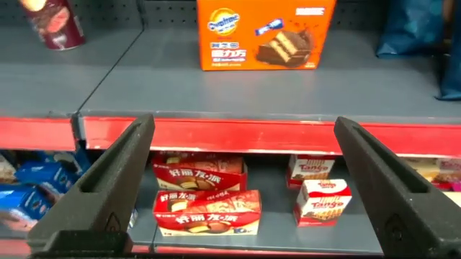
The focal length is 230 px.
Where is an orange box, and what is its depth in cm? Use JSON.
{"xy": [260, 35], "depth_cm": 31.6}
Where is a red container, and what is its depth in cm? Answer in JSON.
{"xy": [53, 18], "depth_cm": 36.7}
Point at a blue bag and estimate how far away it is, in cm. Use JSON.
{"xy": [412, 37], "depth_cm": 36.4}
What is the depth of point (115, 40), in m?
0.436
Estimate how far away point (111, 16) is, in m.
0.471
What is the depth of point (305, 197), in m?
0.517
